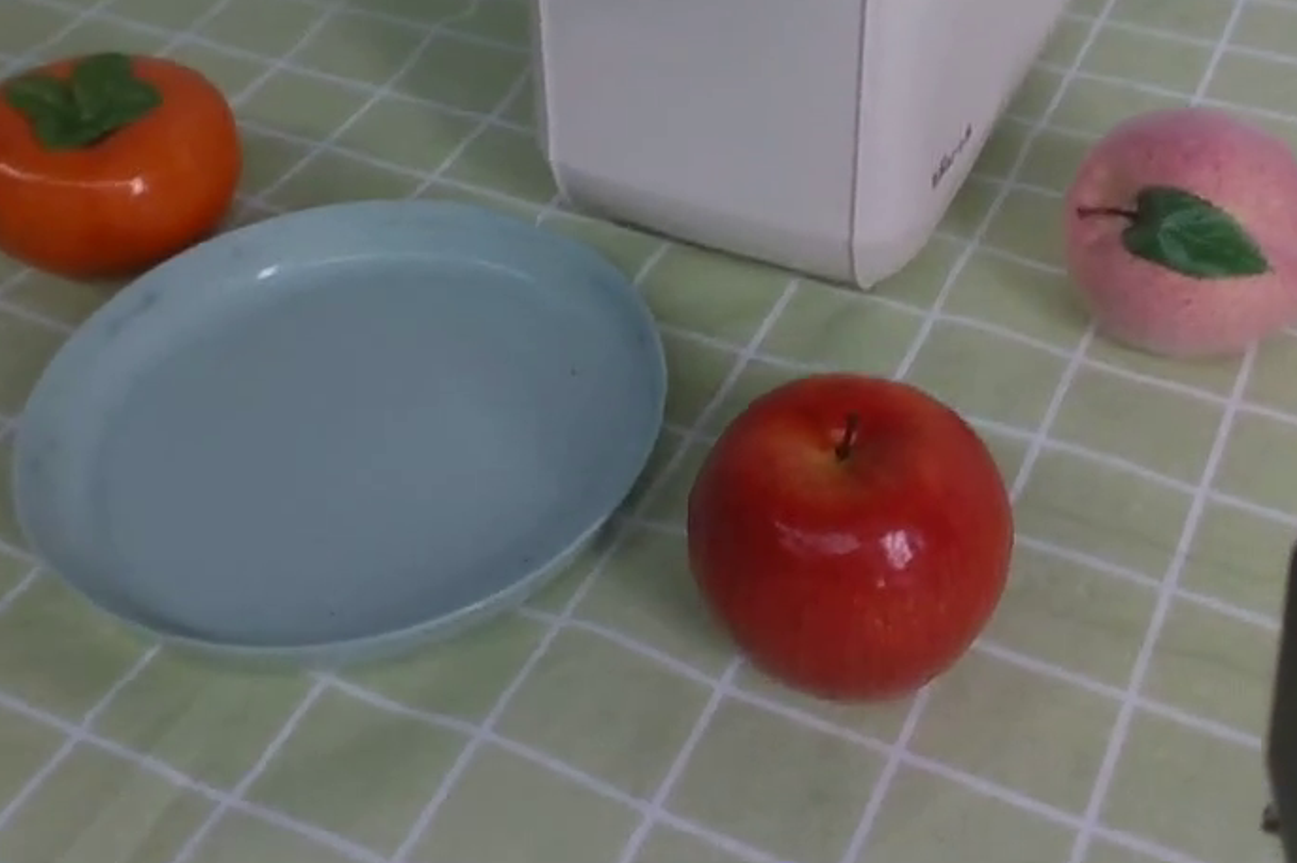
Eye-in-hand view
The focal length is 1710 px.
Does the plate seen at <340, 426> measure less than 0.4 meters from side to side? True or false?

true

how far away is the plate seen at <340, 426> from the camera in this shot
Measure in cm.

about 51.8 centimeters

